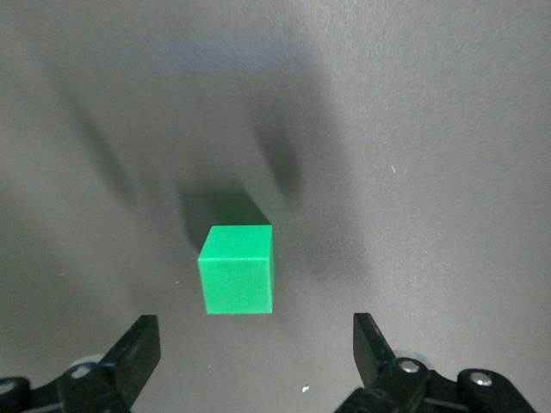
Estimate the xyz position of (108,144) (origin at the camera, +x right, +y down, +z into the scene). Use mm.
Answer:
(-89, -34, 174)

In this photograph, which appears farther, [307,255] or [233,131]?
[307,255]

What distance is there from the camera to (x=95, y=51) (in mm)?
155

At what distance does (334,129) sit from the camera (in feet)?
0.552

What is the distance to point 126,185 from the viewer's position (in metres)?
0.183

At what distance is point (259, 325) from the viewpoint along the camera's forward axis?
0.734 ft

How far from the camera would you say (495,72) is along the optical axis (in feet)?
0.509

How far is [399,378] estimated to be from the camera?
99mm

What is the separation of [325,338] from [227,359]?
7.1 centimetres

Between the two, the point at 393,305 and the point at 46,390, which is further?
the point at 393,305

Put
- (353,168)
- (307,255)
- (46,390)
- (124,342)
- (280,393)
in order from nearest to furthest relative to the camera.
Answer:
(46,390)
(124,342)
(353,168)
(307,255)
(280,393)

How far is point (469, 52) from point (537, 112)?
4.8cm

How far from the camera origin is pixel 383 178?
17.9cm

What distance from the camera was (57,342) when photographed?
0.234m

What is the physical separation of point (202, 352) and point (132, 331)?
11.6 cm

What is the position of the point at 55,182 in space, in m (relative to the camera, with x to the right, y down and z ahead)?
(-0.123, -0.015, 0.183)

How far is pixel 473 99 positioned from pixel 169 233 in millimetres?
176
